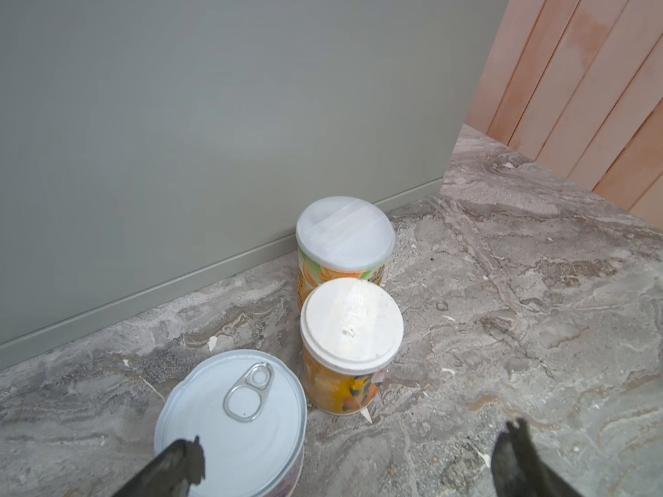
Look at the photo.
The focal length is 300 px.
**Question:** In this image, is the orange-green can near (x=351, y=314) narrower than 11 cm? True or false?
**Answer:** true

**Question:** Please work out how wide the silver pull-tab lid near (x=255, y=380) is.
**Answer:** 2.0 cm

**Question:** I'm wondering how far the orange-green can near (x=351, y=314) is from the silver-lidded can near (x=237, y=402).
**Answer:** 8.1 cm

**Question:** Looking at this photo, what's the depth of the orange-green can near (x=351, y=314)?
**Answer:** 19.4 cm

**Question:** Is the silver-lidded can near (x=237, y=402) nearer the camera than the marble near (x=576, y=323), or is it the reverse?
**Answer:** the silver-lidded can

